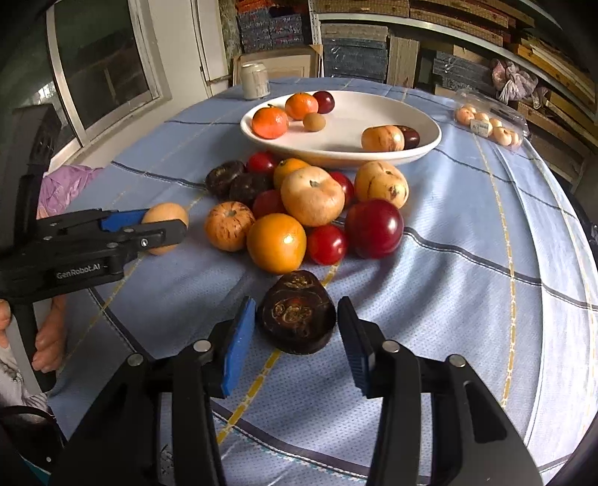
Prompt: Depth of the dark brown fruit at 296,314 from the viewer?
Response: 4.5 in.

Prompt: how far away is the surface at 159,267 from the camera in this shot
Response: 6.7 in.

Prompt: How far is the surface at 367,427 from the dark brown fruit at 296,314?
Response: 3.0 in.

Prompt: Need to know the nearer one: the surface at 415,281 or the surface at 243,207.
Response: The surface at 415,281.

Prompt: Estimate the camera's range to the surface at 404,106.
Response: 11.0 in.

